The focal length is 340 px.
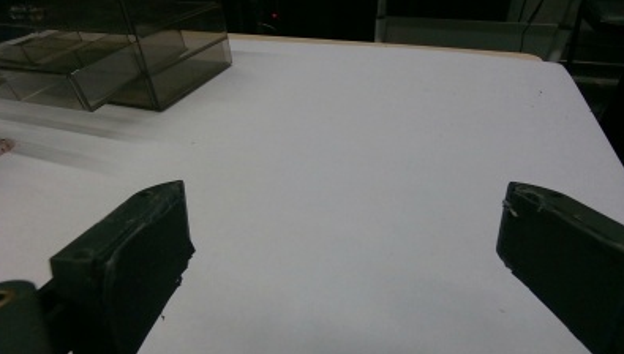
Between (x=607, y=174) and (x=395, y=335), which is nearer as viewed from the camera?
(x=395, y=335)

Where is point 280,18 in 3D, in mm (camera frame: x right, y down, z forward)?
(-162, -816, 1749)

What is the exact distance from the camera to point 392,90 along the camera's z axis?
0.34m

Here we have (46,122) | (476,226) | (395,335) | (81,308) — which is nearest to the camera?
(81,308)

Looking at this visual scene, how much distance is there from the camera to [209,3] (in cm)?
35.5

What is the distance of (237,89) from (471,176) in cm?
24.6

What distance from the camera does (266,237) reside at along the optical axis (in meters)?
0.19

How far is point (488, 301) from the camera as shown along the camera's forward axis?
0.15 meters

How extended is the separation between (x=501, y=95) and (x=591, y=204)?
0.15m

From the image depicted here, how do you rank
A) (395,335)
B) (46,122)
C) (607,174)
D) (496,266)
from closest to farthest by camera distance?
(395,335), (496,266), (607,174), (46,122)

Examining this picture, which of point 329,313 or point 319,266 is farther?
point 319,266

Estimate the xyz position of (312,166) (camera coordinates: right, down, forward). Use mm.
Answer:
(0, -7, 243)

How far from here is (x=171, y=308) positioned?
0.519 ft

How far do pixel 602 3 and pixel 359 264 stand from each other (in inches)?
74.91

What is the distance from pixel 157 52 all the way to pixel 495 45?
135.6 centimetres

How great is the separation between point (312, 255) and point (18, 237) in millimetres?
173

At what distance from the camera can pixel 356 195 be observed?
21.6 centimetres

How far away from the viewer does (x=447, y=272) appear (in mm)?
168

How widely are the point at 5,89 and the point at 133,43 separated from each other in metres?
0.11

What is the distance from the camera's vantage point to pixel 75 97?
254mm

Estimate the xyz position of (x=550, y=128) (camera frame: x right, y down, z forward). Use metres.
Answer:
(0.190, -0.038, 0.271)

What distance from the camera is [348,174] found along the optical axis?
0.23 m

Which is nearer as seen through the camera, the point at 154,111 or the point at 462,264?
the point at 462,264
